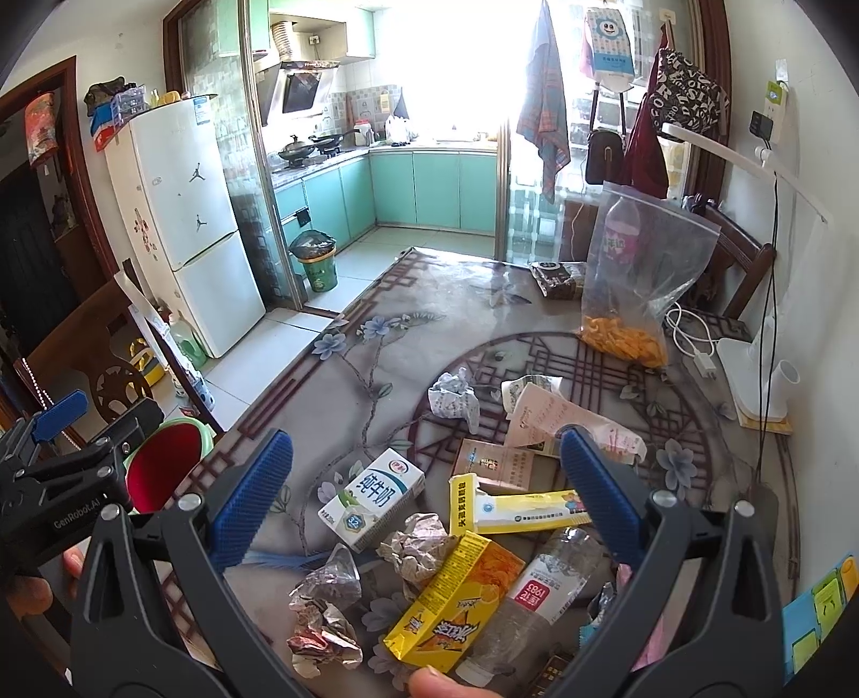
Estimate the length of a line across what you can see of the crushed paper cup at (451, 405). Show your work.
Physical span ≈ 5.7 cm
Endpoints: (433, 413), (476, 396)
Apparent span = √((476 − 433)² + (413 − 396)²) = 46 px
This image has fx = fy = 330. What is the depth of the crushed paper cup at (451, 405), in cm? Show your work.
Distance = focal length × physical span / apparent span = 330 × 5.7 / 46 = 40.9 cm
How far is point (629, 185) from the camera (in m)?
0.786
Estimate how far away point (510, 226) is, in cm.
118.8
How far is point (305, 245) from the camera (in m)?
2.001
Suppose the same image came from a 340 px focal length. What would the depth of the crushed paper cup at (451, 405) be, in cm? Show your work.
Distance = focal length × physical span / apparent span = 340 × 5.7 / 46 = 42.1 cm
